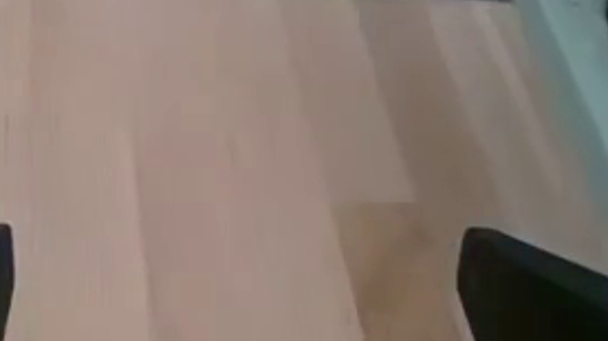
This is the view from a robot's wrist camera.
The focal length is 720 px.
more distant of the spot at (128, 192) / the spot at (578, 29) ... The spot at (128, 192).
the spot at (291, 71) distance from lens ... 38.8 centimetres.
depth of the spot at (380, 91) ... 40.3 centimetres.
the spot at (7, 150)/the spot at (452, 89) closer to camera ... The spot at (7, 150).
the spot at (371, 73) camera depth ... 40.8 centimetres.
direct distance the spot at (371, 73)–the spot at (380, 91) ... 1.2 centimetres.
